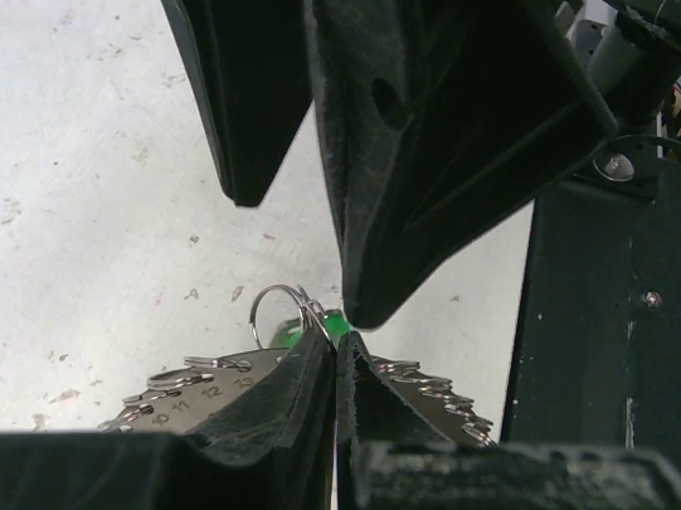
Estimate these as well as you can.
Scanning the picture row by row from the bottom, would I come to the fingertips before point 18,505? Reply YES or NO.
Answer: NO
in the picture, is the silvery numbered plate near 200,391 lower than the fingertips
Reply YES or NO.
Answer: YES
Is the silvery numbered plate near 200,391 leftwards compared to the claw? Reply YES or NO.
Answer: YES
